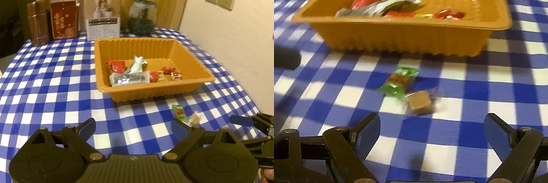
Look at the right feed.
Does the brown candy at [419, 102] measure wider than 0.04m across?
No
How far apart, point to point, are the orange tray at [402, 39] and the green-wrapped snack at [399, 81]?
0.057m
